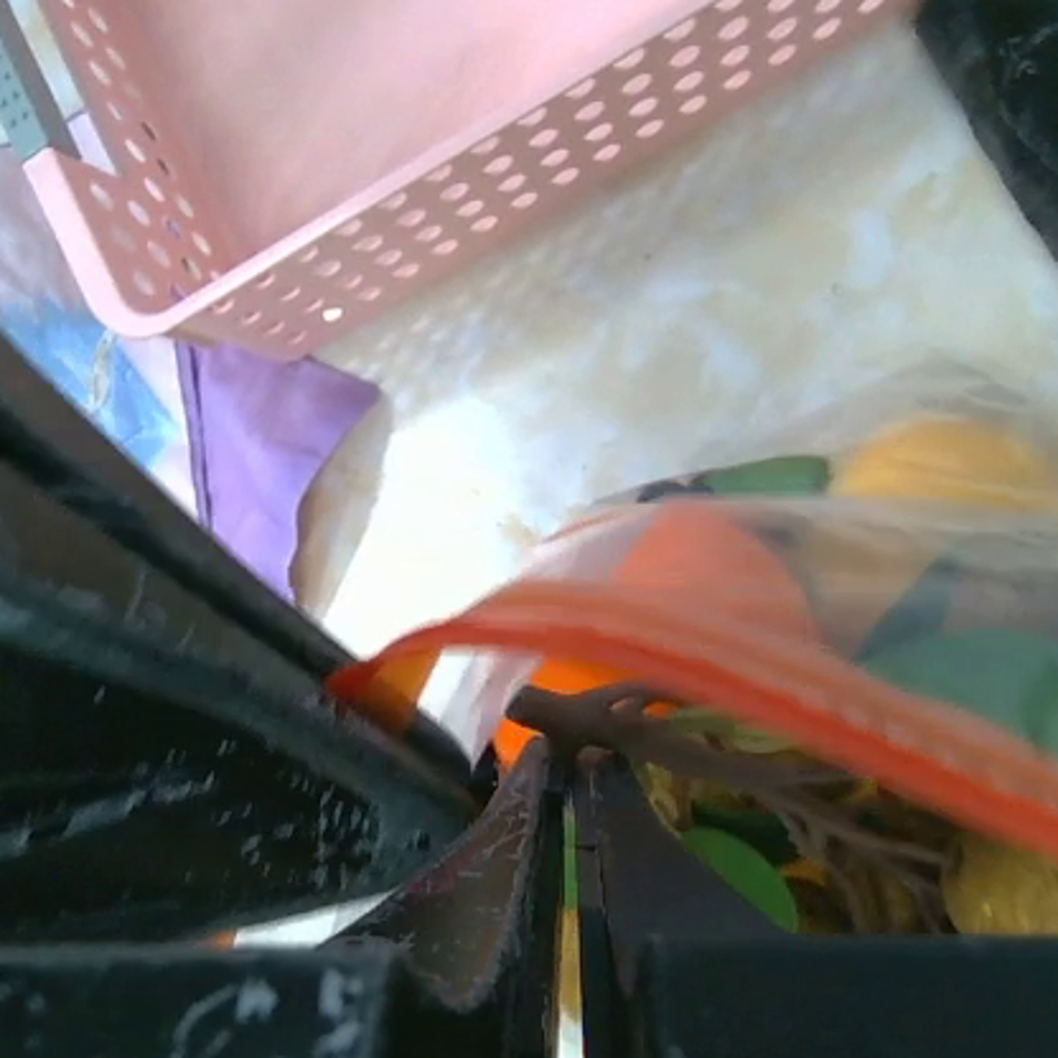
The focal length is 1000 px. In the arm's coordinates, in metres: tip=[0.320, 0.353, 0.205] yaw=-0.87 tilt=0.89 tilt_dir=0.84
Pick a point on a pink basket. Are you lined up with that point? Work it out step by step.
Pink basket: pixel (316, 151)
Going straight down, the gripper lands at: (685, 681)
Error right in the picture ≈ -0.129 m
Error up in the picture ≈ 0.186 m
Picture right, in the arm's axes = (cos(yaw), sin(yaw)) = (cos(-0.87), sin(-0.87)) = (0.645, -0.764)
Picture up, in the arm's axes = (-sin(yaw), cos(yaw)) = (0.764, 0.645)
Move = error right × picture right + error up × picture up = -0.129 × (0.645, -0.764) + 0.186 × (0.764, 0.645) = (0.059, 0.219) m
Target = tip + move = (0.320, 0.353) + (0.059, 0.219) = (0.379, 0.572) m
Length of the move = √(0.059² + 0.219²) = 0.227 m
Lined up (within 0.02 m)? 0.227 ≥ 0.02, so no
